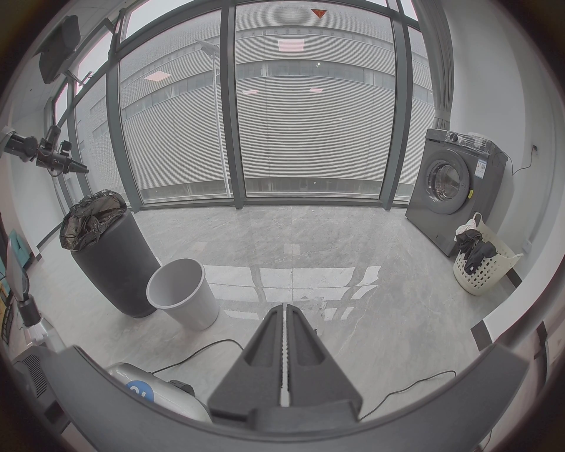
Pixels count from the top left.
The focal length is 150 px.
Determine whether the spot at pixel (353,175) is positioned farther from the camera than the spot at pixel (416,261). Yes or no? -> Yes
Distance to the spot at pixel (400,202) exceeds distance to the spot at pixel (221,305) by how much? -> 0.8 m
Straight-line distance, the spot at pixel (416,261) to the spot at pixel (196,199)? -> 2.0 m
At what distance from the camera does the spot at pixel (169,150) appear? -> 1.2 m
